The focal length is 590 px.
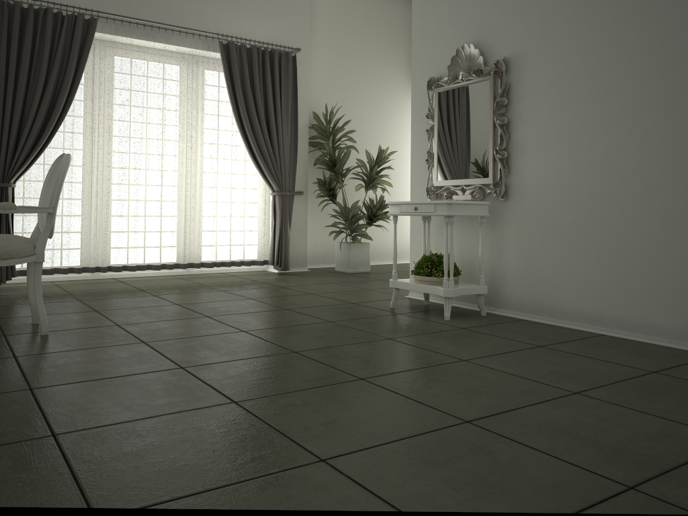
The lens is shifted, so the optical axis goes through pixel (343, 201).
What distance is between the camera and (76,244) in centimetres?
577

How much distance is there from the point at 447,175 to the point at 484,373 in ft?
7.29

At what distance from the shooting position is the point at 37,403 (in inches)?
85.8

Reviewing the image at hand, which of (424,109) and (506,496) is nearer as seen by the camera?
(506,496)

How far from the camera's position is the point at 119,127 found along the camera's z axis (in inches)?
236

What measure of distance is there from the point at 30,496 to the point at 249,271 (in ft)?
18.5

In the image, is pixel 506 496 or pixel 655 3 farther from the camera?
pixel 655 3

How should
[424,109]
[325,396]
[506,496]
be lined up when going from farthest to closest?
1. [424,109]
2. [325,396]
3. [506,496]

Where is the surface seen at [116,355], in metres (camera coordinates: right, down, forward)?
(-1.12, 0.75, 2.92)

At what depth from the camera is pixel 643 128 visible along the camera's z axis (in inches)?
135

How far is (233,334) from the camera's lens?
3453 millimetres

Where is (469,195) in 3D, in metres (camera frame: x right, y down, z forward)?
(0.94, -0.05, 4.46)

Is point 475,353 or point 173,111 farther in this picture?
point 173,111

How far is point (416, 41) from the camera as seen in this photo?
5.07 m

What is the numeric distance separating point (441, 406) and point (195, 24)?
5.49 m

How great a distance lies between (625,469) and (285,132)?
5.63m

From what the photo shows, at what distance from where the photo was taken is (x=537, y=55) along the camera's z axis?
4.04 metres

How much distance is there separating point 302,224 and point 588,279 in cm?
412

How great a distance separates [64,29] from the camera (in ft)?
18.2

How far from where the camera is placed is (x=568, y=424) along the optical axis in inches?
79.6

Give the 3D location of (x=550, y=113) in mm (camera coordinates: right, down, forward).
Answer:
(1373, -589, 3941)

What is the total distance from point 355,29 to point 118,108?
3535 mm

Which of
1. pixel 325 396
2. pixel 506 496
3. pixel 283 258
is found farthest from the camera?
pixel 283 258
